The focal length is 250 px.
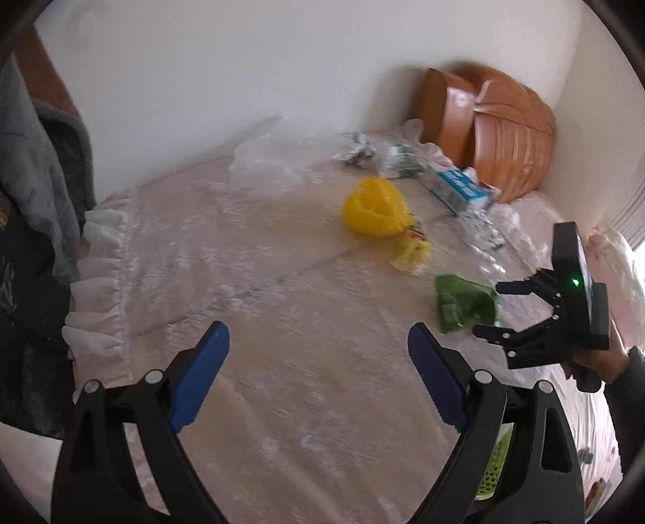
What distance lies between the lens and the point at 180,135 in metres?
0.339

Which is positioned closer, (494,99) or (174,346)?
(174,346)

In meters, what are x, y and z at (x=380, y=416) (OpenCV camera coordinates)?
(0.058, 0.143, 0.192)

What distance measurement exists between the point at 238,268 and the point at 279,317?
74 mm

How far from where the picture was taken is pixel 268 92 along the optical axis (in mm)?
357

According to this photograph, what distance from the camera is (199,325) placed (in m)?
0.226

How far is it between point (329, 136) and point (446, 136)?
277 millimetres

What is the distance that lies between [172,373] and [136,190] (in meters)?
0.427

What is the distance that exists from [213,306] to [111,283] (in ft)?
0.501

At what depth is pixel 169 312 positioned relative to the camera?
0.228m

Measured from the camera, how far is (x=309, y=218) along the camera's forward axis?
32.2 cm

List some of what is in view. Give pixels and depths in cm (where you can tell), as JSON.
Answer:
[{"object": "green mesh bin", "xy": [496, 464]}, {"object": "white lace cloth", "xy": [250, 282]}, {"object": "wooden headboard", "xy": [496, 133], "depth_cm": 52.7}]

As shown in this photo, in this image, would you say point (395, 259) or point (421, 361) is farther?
point (395, 259)

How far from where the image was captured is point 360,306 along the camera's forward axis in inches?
10.13

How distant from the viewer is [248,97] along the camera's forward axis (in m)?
0.348

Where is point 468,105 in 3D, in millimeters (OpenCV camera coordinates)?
(363, -377, 427)

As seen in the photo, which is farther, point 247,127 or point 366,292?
point 247,127

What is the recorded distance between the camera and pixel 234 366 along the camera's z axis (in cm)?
20.8
